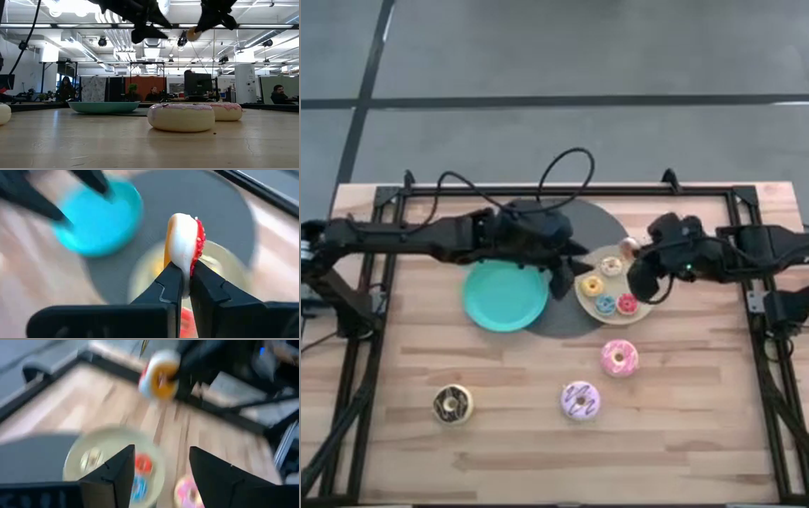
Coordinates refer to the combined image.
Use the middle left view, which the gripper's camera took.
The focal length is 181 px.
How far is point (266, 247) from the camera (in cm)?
34.9
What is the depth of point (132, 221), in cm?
39.7
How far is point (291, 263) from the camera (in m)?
0.331
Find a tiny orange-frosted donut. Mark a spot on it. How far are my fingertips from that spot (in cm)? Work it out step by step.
Where the fingertips would meet: pixel (189, 269), depth: about 10.9 cm
Tiny orange-frosted donut: pixel (184, 243), depth: about 9.5 cm
Ahead = object depth - fingertip depth = 9.5 - 10.9 = -1.4 cm
Right of the fingertips: about -0.4 cm
Down from the fingertips: about -1.6 cm
Distance = sqrt(ahead^2 + right^2 + down^2) = sqrt((-1.4)^2 + (-0.4)^2 + (-1.6)^2) = 2.2 cm
